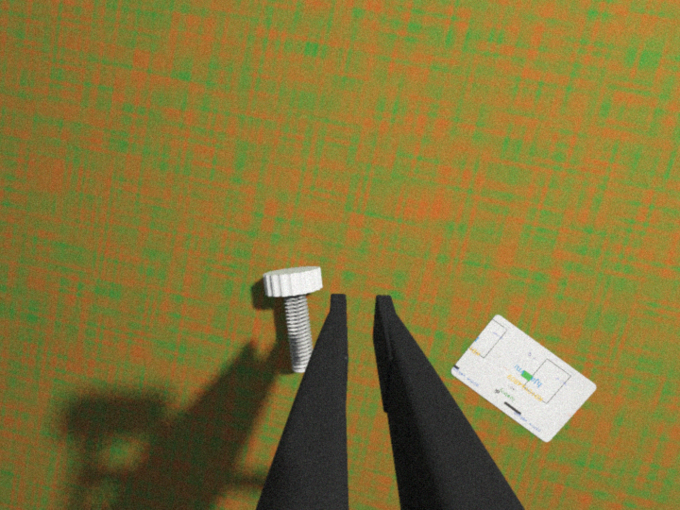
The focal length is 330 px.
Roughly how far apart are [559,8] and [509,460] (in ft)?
1.018

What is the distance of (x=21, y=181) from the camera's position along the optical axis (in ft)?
0.834

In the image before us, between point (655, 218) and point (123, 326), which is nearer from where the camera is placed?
point (655, 218)

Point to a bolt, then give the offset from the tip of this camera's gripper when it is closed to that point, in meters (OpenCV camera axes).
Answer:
(296, 307), offset (-0.037, 0.010, 0.086)

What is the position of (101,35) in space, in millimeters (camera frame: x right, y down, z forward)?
(-173, -159, 239)

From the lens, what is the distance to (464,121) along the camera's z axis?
22.3 cm

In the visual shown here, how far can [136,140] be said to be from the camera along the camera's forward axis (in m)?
0.243

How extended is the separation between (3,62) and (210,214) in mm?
194

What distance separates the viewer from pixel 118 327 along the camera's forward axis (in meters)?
0.258

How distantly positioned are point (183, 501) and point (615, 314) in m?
0.354

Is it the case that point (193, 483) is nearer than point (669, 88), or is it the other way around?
point (669, 88)

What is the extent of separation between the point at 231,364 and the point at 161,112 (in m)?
0.193

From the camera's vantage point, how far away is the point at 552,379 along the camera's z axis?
0.232 meters

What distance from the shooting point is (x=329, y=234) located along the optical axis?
0.237 m

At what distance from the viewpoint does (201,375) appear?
0.837ft

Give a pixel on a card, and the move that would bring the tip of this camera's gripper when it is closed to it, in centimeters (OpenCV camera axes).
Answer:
[522, 378], offset (12.2, 6.3, 10.2)

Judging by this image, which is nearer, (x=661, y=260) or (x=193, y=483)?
(x=661, y=260)

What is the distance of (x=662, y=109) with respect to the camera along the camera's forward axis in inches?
8.33

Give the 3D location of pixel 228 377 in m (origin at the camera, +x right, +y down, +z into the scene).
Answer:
(-0.086, 0.094, 0.254)
